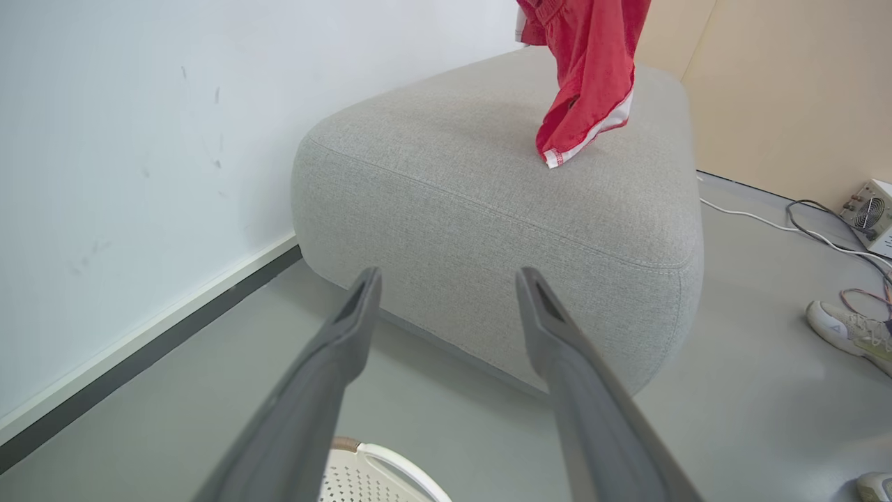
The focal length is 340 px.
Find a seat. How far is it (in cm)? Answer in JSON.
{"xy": [488, 210], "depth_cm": 37.2}
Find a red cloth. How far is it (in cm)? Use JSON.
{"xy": [592, 70], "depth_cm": 33.1}
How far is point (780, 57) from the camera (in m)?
0.985
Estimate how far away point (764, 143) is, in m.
1.127
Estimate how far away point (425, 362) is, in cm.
57.5
